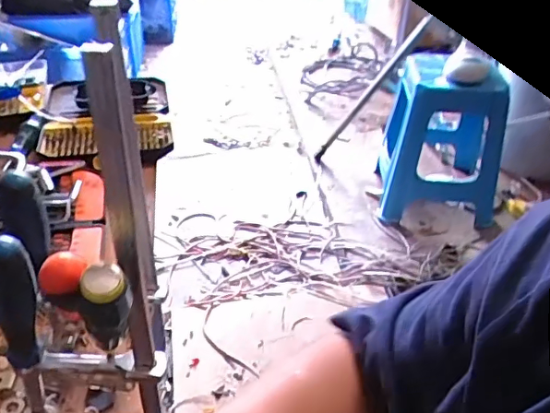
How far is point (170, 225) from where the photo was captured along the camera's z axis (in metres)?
1.621

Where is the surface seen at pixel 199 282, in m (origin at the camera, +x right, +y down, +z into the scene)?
(-0.207, 0.210, 1.441)

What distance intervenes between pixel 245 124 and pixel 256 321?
0.989 meters

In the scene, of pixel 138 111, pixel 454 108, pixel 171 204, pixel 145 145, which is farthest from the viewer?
pixel 171 204

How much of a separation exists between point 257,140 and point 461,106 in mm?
794

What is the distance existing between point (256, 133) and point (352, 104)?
0.405 meters

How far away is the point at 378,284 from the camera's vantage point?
4.596 ft

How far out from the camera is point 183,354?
4.118 ft

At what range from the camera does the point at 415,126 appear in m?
1.447

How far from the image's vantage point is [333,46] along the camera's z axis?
2493 mm

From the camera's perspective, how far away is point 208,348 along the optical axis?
1255mm

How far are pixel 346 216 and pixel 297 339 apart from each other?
49.1 centimetres

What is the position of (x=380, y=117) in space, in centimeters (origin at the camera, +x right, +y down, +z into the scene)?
(40.4, -34.1, 200.1)

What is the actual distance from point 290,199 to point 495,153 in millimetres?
630

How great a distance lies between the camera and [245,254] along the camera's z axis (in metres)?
1.523

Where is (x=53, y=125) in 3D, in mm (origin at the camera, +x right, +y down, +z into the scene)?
(-315, -115, 745)

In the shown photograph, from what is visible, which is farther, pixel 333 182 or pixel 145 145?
pixel 333 182

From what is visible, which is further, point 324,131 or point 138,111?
point 324,131

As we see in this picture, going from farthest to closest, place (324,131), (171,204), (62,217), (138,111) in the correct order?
(324,131), (171,204), (138,111), (62,217)

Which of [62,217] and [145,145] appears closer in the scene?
[62,217]

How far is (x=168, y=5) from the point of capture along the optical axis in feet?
7.965

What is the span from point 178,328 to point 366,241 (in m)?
0.587

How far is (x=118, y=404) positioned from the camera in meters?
0.450
